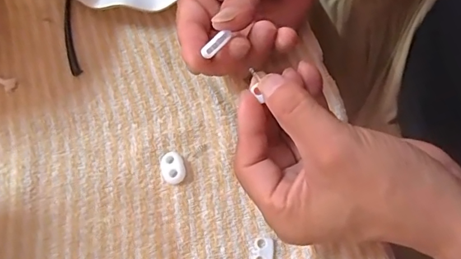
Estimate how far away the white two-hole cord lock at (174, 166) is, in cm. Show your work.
Opposite edges: (173, 151), (173, 185)
Physical size ≈ 2.3 cm
Size in pixels = 185 - 151 = 34 px
Focal length ≈ 430 px
Depth = focal length × physical size / size in pixels = 430 × 2.3 / 34 = 29.1 cm
